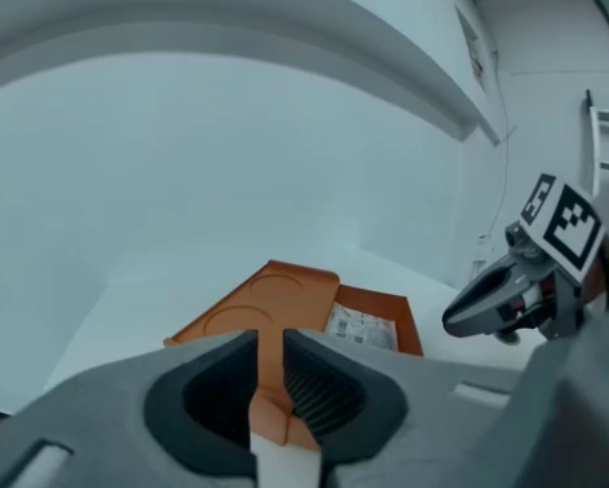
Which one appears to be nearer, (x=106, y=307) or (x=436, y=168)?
(x=106, y=307)

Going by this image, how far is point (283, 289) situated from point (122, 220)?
1.310 ft

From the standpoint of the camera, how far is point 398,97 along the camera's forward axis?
25.36 inches

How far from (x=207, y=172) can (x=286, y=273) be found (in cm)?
30.0

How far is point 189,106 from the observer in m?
0.338

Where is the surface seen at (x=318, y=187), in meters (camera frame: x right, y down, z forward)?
(0.045, -0.170, 0.573)

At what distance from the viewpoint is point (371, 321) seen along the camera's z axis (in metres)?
0.317

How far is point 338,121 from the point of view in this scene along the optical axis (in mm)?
540

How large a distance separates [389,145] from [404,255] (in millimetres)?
507

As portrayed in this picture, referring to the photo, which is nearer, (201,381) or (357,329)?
(201,381)

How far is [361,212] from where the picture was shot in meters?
0.690

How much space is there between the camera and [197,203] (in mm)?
414

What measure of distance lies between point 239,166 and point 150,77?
0.308m

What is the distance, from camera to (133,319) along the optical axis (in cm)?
28.3

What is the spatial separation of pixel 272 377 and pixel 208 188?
1.367 ft

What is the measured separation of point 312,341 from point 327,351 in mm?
14

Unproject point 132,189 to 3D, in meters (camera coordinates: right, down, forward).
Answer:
(-0.377, -0.123, 0.323)

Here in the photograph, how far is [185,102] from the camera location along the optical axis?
0.331 m

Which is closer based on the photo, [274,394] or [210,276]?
[274,394]

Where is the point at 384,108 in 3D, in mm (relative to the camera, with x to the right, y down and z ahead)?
(308, -491, 620)

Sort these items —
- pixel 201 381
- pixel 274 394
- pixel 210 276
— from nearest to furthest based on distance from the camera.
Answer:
pixel 201 381 < pixel 274 394 < pixel 210 276

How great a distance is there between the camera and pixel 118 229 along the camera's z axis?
326 mm

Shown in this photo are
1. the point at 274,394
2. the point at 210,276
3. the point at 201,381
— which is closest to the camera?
the point at 201,381
